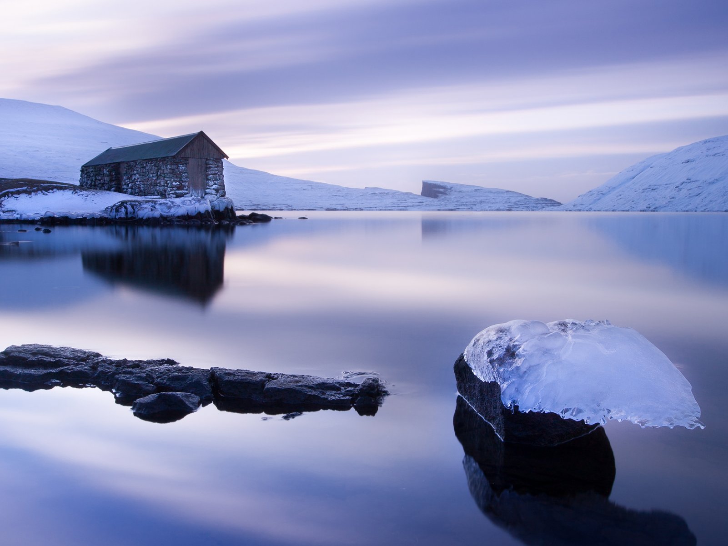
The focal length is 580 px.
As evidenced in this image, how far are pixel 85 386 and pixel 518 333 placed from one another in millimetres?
4052

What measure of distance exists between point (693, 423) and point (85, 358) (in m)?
5.65

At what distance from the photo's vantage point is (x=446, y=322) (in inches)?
348

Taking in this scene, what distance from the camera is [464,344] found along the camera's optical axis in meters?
7.41

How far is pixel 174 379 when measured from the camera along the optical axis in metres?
5.39

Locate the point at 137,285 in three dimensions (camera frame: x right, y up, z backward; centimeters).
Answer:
(-473, -27, -1227)

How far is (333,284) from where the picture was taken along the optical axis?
13.3m

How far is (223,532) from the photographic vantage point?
3.22 meters

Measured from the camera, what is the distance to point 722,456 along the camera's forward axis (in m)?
4.04

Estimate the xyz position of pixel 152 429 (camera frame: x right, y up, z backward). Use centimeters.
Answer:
(-166, -123, -460)

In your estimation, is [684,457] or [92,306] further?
[92,306]

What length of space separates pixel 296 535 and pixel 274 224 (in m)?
40.4

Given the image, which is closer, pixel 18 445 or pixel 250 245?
pixel 18 445

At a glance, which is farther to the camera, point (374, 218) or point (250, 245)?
point (374, 218)

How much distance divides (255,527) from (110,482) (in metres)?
1.13

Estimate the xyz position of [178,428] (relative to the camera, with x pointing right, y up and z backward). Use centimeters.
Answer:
(-146, -123, -461)

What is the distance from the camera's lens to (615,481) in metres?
3.73

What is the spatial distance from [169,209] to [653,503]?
34667 mm

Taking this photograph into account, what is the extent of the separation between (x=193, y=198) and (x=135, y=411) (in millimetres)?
32702

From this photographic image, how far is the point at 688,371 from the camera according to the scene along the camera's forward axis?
6175 mm

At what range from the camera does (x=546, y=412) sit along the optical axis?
4.09 m

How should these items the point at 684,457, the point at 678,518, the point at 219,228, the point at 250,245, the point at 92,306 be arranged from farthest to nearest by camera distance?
the point at 219,228 > the point at 250,245 > the point at 92,306 > the point at 684,457 > the point at 678,518

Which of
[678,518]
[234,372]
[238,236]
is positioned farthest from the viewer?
[238,236]
